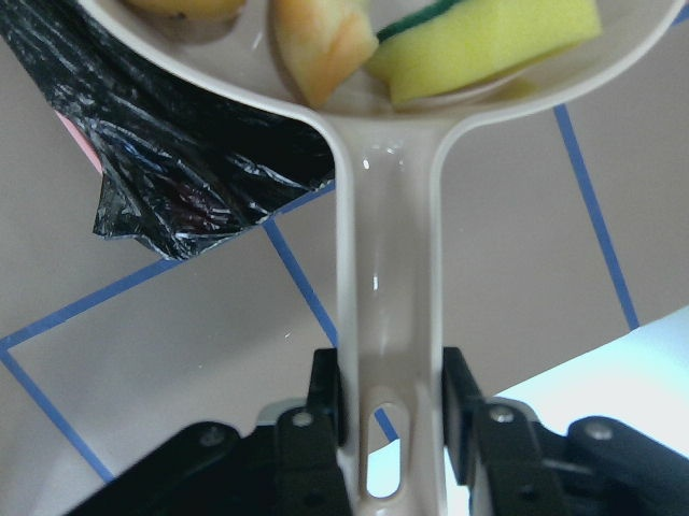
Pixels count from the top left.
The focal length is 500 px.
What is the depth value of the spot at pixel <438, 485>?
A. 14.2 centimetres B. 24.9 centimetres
A. 14.2 centimetres
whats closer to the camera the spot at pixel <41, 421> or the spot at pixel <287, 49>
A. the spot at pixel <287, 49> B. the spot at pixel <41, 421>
A. the spot at pixel <287, 49>
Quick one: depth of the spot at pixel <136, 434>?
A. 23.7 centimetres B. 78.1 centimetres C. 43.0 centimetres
C. 43.0 centimetres
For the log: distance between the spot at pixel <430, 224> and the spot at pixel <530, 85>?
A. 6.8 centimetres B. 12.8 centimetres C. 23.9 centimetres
A. 6.8 centimetres
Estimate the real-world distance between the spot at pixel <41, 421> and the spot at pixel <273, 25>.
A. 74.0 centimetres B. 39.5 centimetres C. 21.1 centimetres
B. 39.5 centimetres
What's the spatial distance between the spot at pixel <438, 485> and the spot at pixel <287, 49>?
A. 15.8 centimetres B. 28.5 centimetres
A. 15.8 centimetres
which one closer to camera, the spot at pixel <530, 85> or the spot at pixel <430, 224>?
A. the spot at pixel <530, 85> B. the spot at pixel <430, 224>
B. the spot at pixel <430, 224>
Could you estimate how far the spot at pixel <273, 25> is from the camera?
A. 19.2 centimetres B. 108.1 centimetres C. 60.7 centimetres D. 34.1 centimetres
A. 19.2 centimetres
